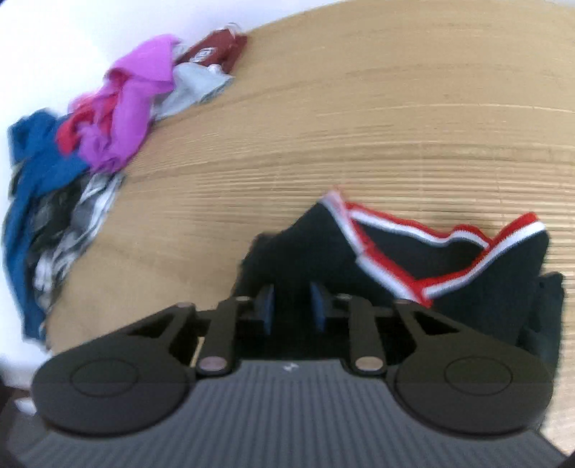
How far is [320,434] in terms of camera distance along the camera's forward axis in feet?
0.134

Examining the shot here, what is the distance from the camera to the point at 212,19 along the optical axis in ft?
1.586

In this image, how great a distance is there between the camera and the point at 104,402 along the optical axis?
4.0cm

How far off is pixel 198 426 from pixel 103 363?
3.1 centimetres

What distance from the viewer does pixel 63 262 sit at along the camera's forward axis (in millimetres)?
426

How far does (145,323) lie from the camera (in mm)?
72

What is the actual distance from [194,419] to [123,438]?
0.054 feet

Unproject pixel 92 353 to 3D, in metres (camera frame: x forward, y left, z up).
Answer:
(0.052, 0.054, -0.031)

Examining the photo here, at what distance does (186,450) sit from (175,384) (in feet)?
0.059

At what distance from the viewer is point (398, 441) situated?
37 mm

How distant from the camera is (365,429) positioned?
0.134ft

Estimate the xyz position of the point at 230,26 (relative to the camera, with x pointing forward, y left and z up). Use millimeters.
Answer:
(501, 158, 522)

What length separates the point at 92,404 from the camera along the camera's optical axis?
0.037 metres

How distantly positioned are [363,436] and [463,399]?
0.025 metres

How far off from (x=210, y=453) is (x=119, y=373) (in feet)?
0.100

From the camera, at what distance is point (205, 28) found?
509 mm

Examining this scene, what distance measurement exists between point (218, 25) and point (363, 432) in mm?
759

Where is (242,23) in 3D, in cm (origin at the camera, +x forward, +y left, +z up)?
(49.3, 12.6, 52.0)
